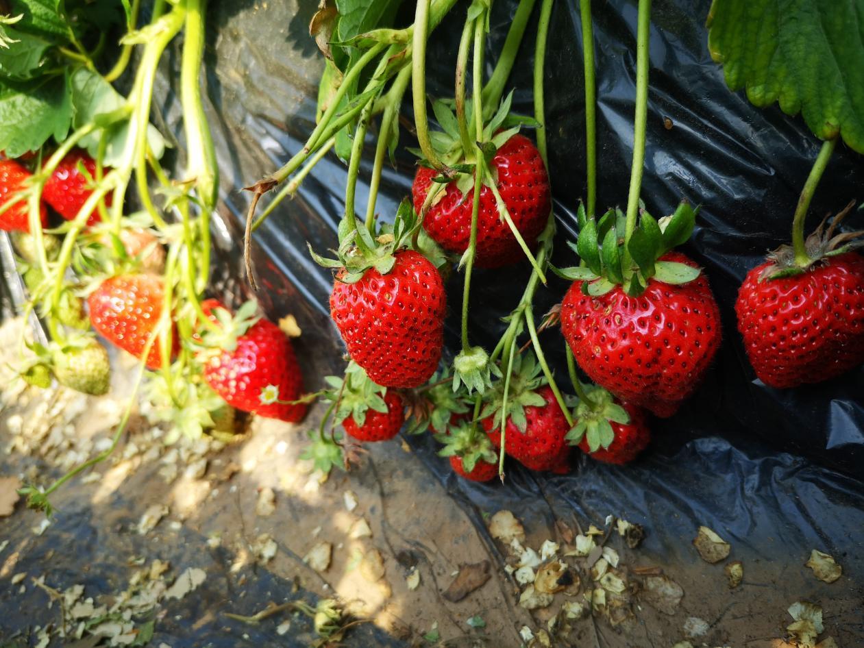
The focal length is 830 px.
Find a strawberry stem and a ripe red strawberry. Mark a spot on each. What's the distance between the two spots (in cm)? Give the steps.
Strawberry stem: at (384, 140), depth ≈ 23.6 cm
Ripe red strawberry: at (645, 339), depth ≈ 21.5 cm
Offset across the image ≈ 8.8 cm
Depth offset = 23.6 − 21.5 = 2.1 cm
Straight-line distance = √(offset across the image² + depth offset²) = √(8.8² + 2.1²) = 9.0 cm
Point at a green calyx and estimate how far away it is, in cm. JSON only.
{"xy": [630, 252], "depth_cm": 20.8}
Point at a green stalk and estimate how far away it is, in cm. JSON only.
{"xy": [477, 168], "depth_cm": 21.3}
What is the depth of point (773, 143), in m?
0.227
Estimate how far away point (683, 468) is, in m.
0.292
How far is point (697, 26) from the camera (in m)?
0.230
